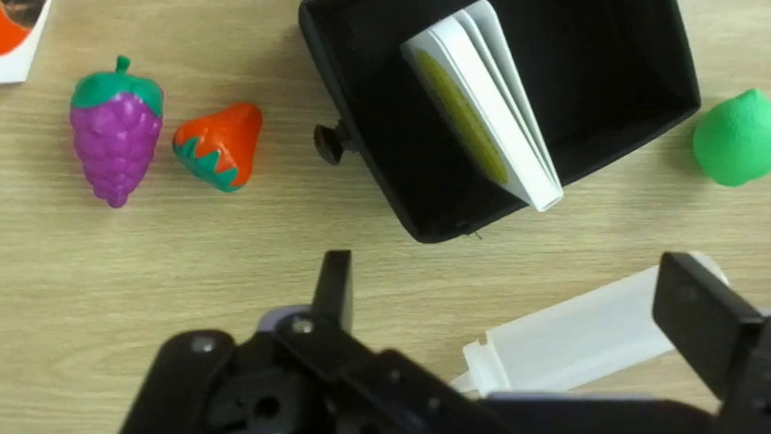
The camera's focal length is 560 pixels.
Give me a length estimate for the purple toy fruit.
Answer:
Approximately 0.084 meters
